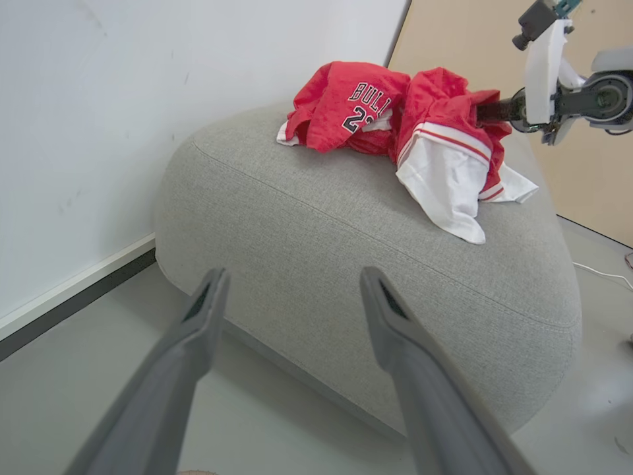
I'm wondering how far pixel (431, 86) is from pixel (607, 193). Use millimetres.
around 1446mm
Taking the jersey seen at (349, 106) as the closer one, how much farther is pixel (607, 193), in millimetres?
around 983mm
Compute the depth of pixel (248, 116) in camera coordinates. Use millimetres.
around 470mm
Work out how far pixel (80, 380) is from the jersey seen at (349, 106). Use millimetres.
around 534mm
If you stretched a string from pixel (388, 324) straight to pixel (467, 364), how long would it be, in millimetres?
around 307mm
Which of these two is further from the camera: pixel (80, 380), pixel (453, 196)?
pixel (80, 380)
